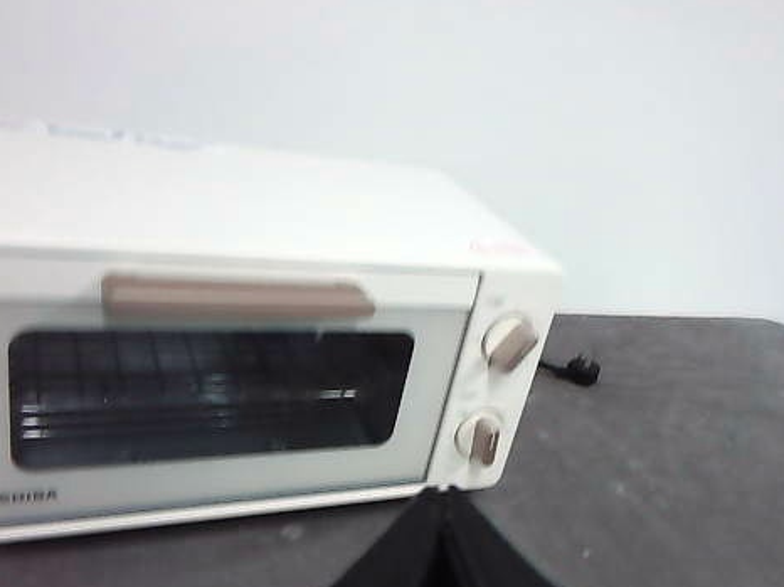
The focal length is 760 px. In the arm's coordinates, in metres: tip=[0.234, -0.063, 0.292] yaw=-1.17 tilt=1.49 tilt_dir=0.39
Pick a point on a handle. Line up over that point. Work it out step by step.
Handle: at (127, 293)
Spot straight below the gripper: below the image
Gap right in the image ~ -0.134 m
Gap up in the image ~ 0.237 m
Image right, in the arm's axes = (cos(yaw), sin(yaw)) = (cos(-1.17), sin(-1.17)) = (0.390, -0.921)
Image up, in the arm's axes = (-sin(yaw), cos(yaw)) = (0.921, 0.390)
Move = gap right * image right + gap up * image up = -0.134 * (0.390, -0.921) + 0.237 * (0.921, 0.390) = (0.166, 0.216) m
Target = tip + move = (0.234, -0.063) + (0.166, 0.216) = (0.400, 0.153) m
Distance to move = sqrt(0.166**2 + 0.216**2) = 0.272 m
Lined up before moving (within 0.02 m)? 0.272 >= 0.02, so no
